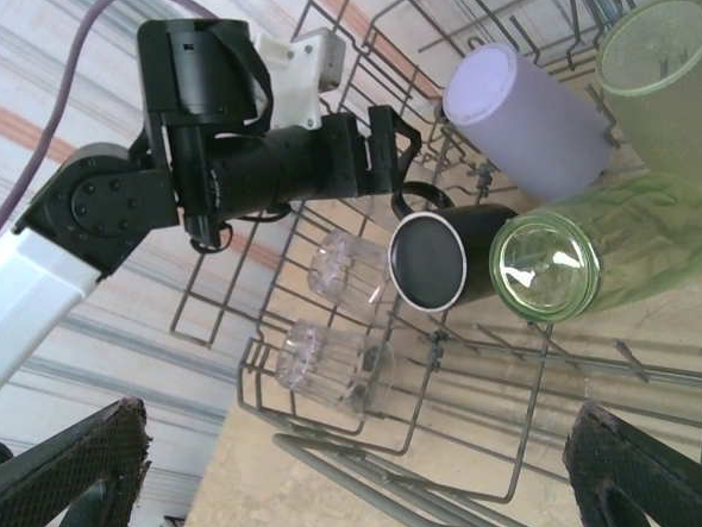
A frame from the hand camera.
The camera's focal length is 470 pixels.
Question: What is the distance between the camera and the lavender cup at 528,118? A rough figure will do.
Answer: 32 cm.

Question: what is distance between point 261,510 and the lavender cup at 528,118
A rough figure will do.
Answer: 54 cm.

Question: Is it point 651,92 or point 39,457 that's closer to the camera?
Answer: Point 39,457.

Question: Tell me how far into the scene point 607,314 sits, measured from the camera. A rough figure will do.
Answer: 36 cm.

